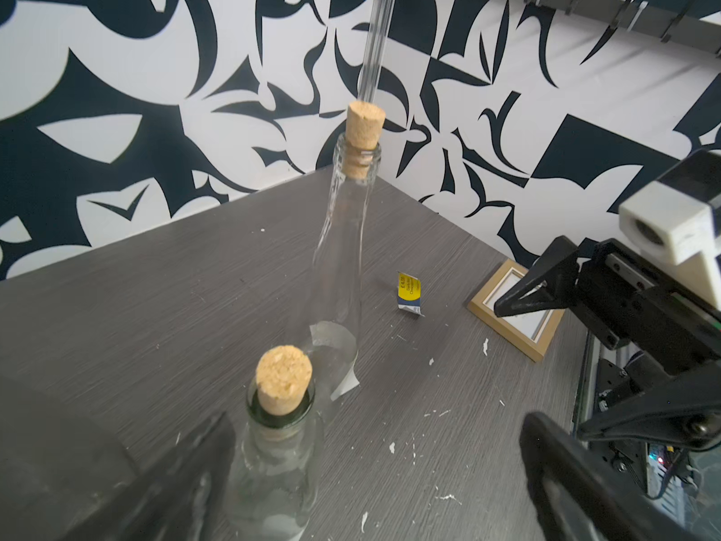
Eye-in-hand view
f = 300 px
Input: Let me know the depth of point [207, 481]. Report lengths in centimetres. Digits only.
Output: 8.9
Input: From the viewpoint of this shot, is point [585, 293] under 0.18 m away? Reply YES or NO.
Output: NO.
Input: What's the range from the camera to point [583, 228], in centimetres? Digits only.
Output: 65.7
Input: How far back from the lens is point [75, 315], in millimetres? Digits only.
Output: 413
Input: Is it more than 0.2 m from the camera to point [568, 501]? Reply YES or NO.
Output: NO.
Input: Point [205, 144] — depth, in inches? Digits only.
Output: 22.3
